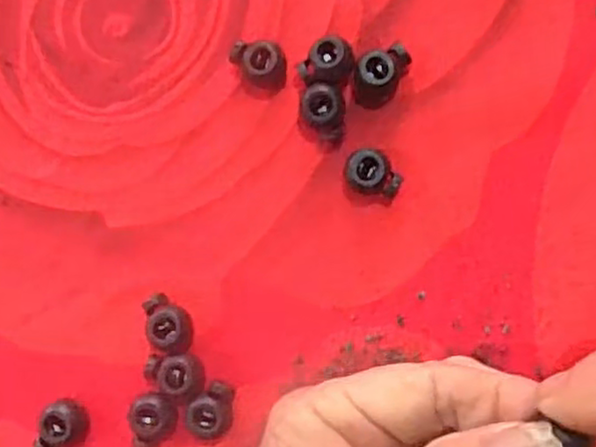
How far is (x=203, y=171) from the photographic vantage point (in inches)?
9.73

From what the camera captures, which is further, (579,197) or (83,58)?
(83,58)

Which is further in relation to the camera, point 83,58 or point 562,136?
point 83,58

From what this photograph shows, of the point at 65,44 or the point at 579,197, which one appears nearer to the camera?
the point at 579,197

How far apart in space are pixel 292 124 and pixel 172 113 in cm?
4.3

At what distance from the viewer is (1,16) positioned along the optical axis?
25.7 cm

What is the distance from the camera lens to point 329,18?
0.801 feet

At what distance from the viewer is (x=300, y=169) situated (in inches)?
9.58

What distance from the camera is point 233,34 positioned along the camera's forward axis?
248mm

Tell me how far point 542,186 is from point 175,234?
12.6cm

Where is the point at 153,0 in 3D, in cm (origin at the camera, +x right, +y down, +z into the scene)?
(-5.2, -8.0, 25.1)

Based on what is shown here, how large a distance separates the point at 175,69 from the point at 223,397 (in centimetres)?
11.6

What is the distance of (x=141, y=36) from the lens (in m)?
0.251

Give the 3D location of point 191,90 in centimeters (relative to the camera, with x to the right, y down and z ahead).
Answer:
(-3.8, -4.7, 24.8)

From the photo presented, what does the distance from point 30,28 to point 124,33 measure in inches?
1.39

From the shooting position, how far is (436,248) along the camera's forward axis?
23.4 cm

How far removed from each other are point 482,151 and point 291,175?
6.5cm

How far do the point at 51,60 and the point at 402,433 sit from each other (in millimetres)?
177

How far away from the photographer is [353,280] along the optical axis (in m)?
0.239

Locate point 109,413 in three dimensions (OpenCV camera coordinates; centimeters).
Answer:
(-6.6, 6.6, 24.5)

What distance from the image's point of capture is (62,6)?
25.5 centimetres
